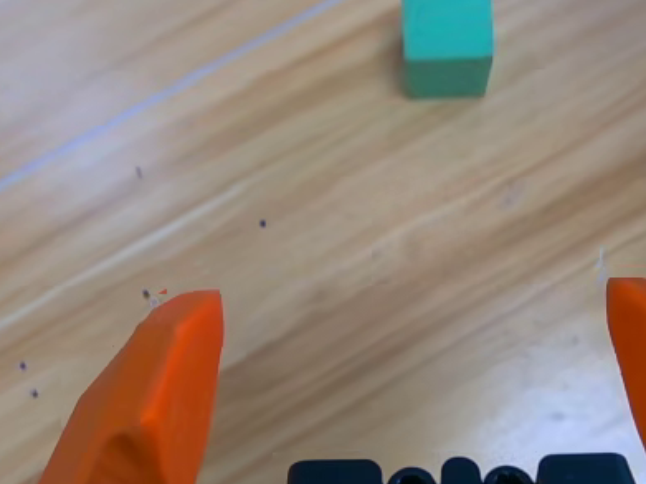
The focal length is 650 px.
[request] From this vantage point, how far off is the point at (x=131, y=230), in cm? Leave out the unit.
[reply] 33.7
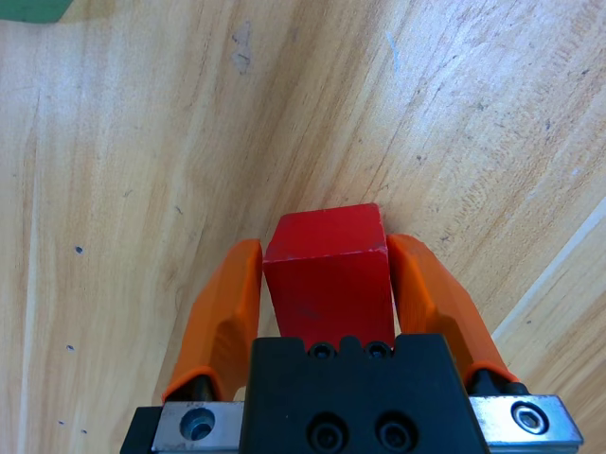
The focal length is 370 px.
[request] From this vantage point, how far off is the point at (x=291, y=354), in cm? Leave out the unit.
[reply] 7.8
